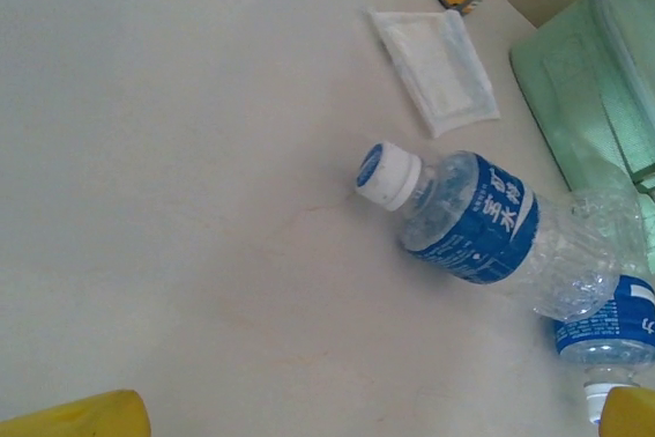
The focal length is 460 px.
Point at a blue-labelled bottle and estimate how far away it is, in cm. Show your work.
Location: (476, 221)
Edge pixels: (463, 278), (512, 175)
Apparent size = sqrt((512 - 463)**2 + (278 - 175)**2) = 114 px
Actual size ~ 5.9 cm
Distance = focal length * actual size / apparent size = 460 * 5.9 / 114 = 23.8 cm
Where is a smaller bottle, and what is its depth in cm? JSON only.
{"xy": [615, 345], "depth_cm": 27.5}
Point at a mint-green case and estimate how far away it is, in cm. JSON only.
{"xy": [617, 93], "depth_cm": 35.5}
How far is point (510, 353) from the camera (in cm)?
28.8
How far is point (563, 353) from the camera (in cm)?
30.0
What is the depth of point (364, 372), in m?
0.218
